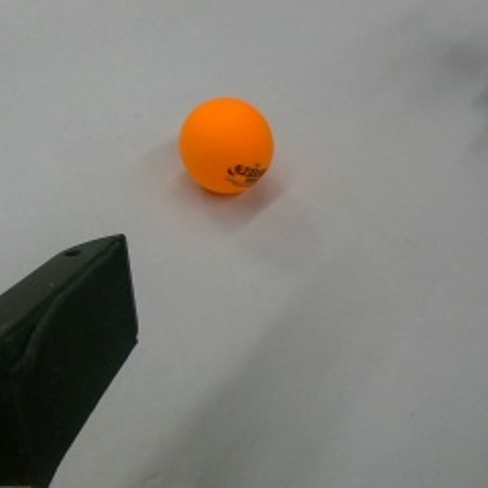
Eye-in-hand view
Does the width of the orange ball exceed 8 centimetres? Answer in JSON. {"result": false}
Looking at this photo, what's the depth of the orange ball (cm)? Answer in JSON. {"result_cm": 17.6}
